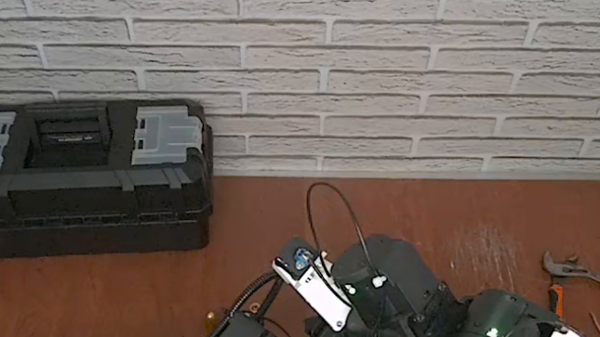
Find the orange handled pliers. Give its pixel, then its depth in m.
(555, 271), 1.089 m
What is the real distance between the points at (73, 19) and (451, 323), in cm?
78.4
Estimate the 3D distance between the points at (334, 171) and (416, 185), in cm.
15.3
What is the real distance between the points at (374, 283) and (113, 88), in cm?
76.4
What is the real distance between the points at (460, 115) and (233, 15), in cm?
43.2
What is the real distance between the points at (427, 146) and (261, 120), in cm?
30.6
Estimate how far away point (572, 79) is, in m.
1.12
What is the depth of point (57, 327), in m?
1.03
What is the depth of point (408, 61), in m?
1.09
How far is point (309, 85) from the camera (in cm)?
112.7
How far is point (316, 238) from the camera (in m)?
0.61
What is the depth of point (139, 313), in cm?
105.5
